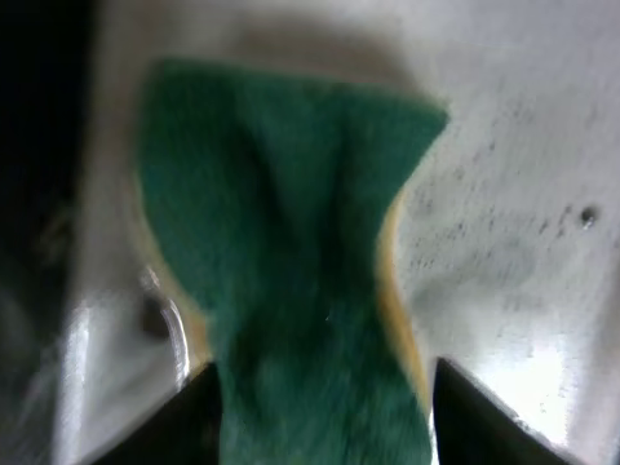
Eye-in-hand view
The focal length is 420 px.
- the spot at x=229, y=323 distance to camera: 0.10 meters
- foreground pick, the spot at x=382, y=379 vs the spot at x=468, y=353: the spot at x=382, y=379
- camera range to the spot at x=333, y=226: 0.10 meters
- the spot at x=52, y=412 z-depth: 0.13 meters
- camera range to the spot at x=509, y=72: 0.12 meters
